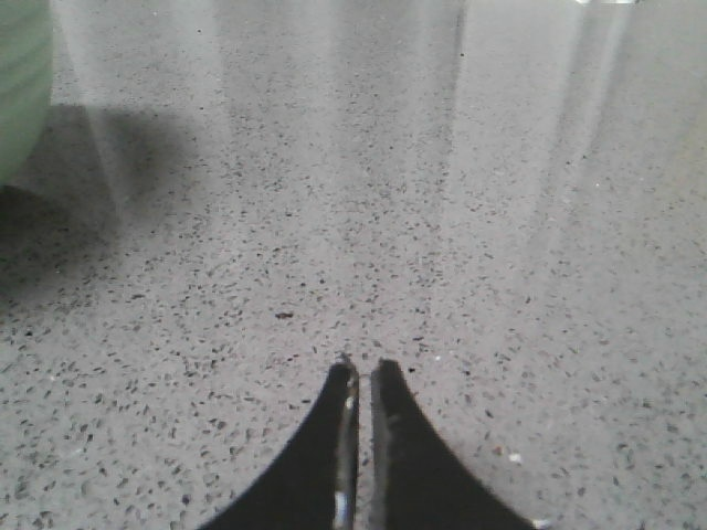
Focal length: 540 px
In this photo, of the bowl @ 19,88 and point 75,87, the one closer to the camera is the bowl @ 19,88.
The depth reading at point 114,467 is 5.6 inches.
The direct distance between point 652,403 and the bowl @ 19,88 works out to 9.1 inches.
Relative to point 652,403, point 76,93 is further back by 7.5 inches.
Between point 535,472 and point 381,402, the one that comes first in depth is point 381,402.
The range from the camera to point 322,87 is 14.6 inches.
